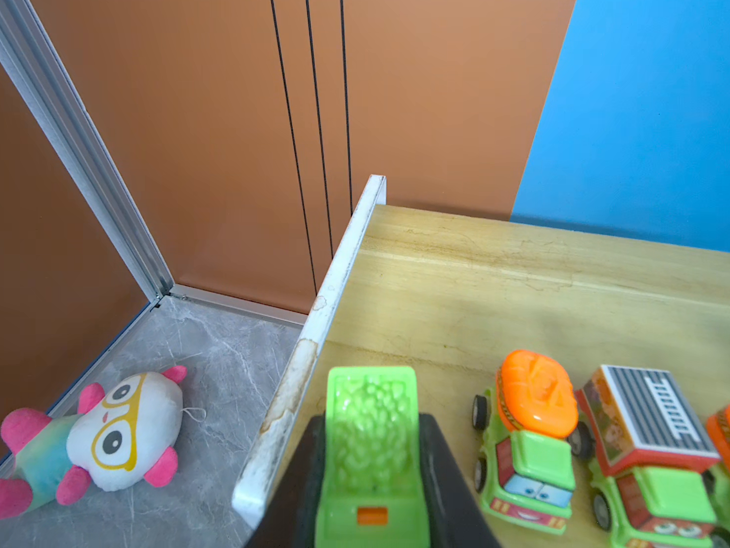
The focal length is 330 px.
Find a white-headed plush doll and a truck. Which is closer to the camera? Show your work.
White-headed plush doll: pixel (108, 445), depth ≈ 38.1 cm
Truck: pixel (524, 413), depth ≈ 11.7 cm
Comparison: 11.7 < 38.1
Closer: truck
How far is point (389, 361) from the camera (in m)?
0.17
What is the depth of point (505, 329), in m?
0.18
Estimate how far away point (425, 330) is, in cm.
18.3
